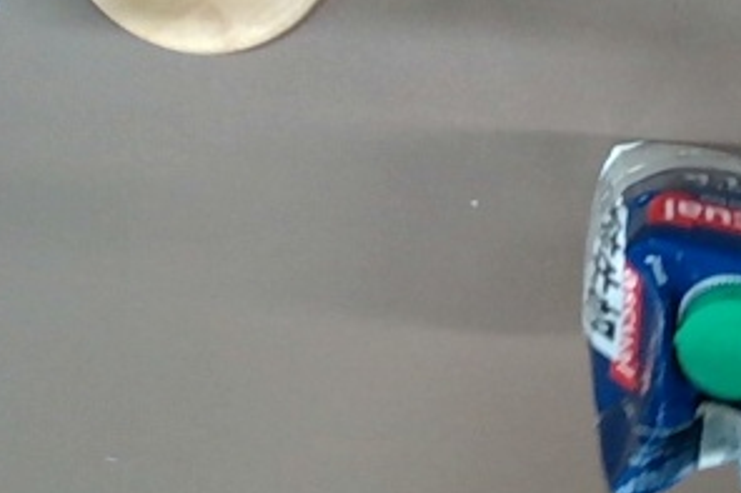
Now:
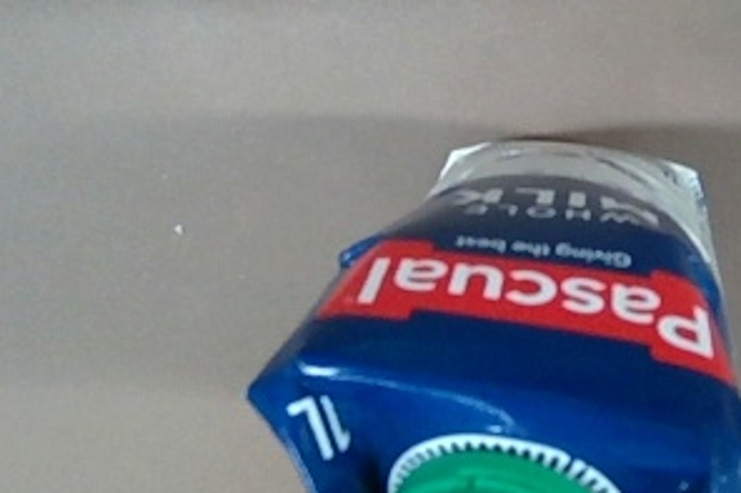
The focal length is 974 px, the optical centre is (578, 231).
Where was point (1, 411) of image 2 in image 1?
[320, 331]
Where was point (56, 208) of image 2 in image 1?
[384, 180]
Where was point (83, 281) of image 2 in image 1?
[396, 235]
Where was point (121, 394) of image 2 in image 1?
[412, 321]
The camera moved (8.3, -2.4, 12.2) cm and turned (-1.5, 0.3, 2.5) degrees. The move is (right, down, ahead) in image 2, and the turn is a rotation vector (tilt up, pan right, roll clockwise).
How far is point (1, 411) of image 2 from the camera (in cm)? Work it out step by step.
Match in image 1: (320, 331)
Lens distortion: small
With the camera's turn undone = (320, 331) rotated by (1.5, -0.3, -2.5) degrees = (319, 317)
Parallax in x = 319 - 1 = 318 px
Pixels from centre = 319 - 578 = -259 px
Depth = (focal length * move right - pixels from centre * move ahead) / parallax = (974 * 8.3 - (-259) * 12.2) / 318 = (8084.2 - (-3159.8)) / 318 = 11244 / 318 = 35.4 cm
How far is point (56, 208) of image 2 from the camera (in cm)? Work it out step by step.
Match in image 1: (384, 180)
Lens distortion: small
With the camera's turn undone = (384, 180) rotated by (1.5, -0.3, -2.5) degrees = (376, 163)
Parallax in x = 376 - 56 = 320 px
Pixels from centre = 376 - 578 = -202 px
Depth = (focal length * move right - pixels from centre * move ahead) / parallax = (974 * 8.3 - (-202) * 12.2) / 320 = (8084.2 - (-2464.4)) / 320 = 10548.6 / 320 = 33.0 cm
